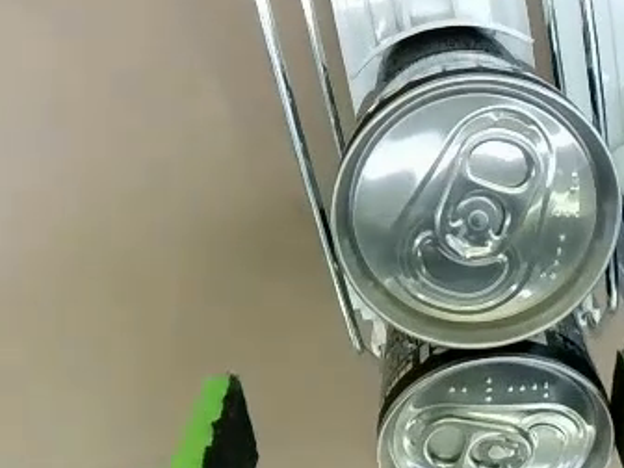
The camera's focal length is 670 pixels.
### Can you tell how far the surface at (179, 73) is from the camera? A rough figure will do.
about 24 centimeters

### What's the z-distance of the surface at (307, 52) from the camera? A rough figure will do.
about 23 centimeters

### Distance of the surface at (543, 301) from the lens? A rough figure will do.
about 12 centimeters

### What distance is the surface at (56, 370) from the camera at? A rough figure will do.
about 31 centimeters

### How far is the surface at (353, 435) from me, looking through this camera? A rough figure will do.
about 30 centimeters

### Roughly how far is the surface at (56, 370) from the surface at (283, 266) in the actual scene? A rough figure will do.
about 13 centimeters

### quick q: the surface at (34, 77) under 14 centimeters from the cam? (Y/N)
N

